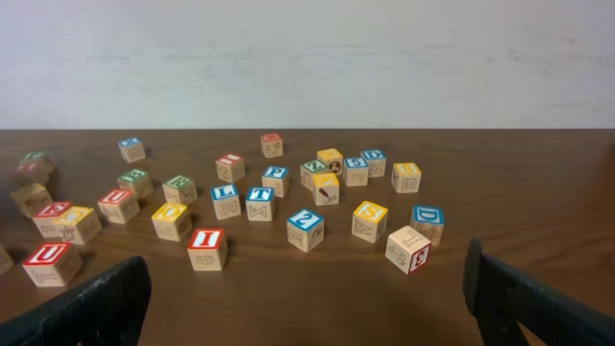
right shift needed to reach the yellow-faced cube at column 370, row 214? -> yes
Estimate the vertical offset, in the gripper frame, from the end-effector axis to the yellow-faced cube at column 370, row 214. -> 11.5 centimeters down
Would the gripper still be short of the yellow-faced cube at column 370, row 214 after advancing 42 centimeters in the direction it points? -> no
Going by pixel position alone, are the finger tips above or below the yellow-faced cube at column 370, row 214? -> below
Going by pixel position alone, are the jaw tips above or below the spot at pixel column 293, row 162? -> below
